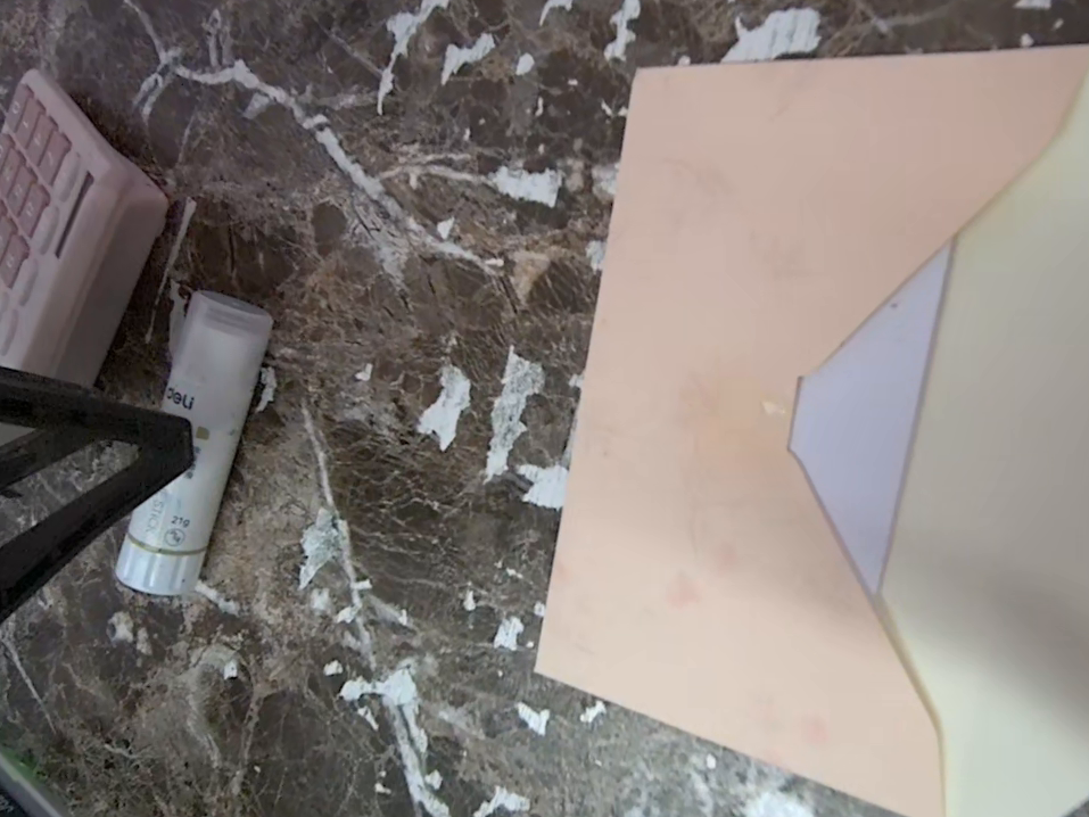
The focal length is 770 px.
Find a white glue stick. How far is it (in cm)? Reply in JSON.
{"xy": [222, 328], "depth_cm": 25.1}
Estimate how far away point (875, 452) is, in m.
0.181
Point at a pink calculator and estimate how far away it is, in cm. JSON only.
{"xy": [63, 214], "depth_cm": 28.6}
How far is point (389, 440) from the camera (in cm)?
24.6
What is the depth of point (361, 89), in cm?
25.8
